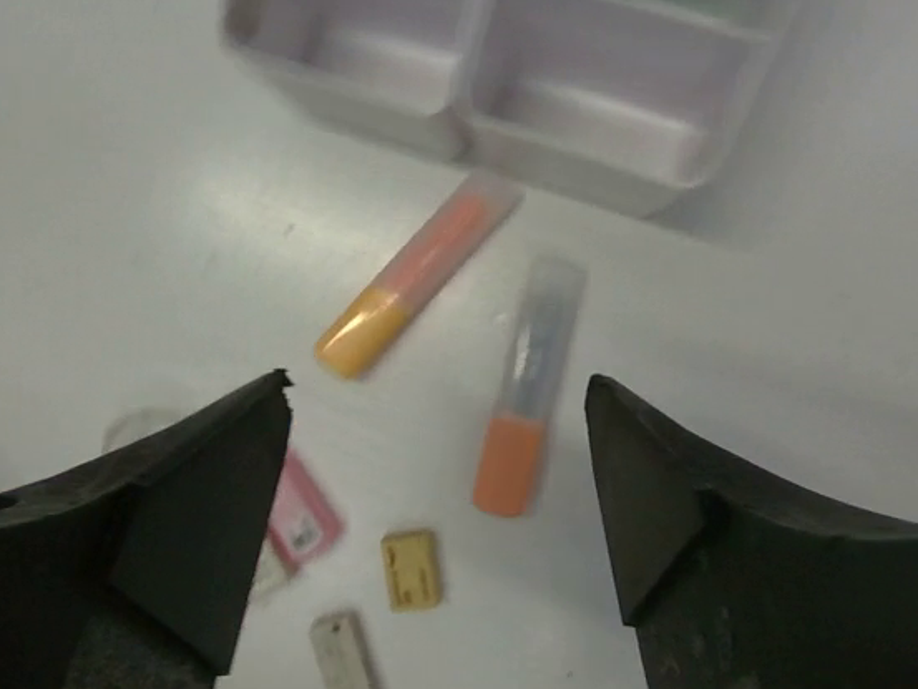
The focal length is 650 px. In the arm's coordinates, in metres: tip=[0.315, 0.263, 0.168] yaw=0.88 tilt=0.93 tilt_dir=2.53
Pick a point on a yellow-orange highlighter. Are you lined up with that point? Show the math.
Yellow-orange highlighter: pixel (482, 203)
Going straight down, the gripper lands at: (487, 366)
Error right in the image ≈ -0.001 m
Error up in the image ≈ 0.073 m
Image right, in the arm's axes = (cos(yaw), sin(yaw)) = (cos(0.88), sin(0.88)) = (0.637, 0.771)
Image up, in the arm's axes = (-sin(yaw), cos(yaw)) = (-0.771, 0.637)
Move = error right × image right + error up × image up = -0.001 × (0.637, 0.771) + 0.073 × (-0.771, 0.637) = (-0.057, 0.046) m
New position = tip + move = (0.315, 0.263) + (-0.057, 0.046) = (0.258, 0.309) m
Length of the move = √((-0.057)² + 0.046²) = 0.073 m
Lined up (within 0.02 m)? 0.073 ≥ 0.02, so no
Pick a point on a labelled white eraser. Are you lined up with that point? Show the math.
Labelled white eraser: pixel (341, 653)
Going straight down, the gripper lands at: (487, 366)
Error right in the image ≈ -0.066 m
Error up in the image ≈ -0.131 m
Image right, in the arm's axes = (cos(yaw), sin(yaw)) = (cos(0.88), sin(0.88)) = (0.637, 0.771)
Image up, in the arm's axes = (-sin(yaw), cos(yaw)) = (-0.771, 0.637)
Move = error right × image right + error up × image up = -0.066 × (0.637, 0.771) + (-0.131) × (-0.771, 0.637) = (0.059, -0.134) m
New position = tip + move = (0.315, 0.263) + (0.059, -0.134) = (0.374, 0.129) m
Length of the move = √(0.059² + (-0.134)²) = 0.146 m
Lined up (within 0.02 m)? 0.146 ≥ 0.02, so no
